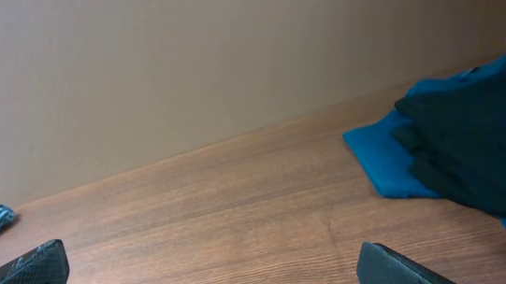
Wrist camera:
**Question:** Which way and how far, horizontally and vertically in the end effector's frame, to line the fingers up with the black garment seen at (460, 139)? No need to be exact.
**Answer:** 25 cm to the right and 5 cm down

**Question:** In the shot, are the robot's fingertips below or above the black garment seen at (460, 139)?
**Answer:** below

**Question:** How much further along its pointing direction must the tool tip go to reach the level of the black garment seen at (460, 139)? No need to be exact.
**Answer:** 21 cm

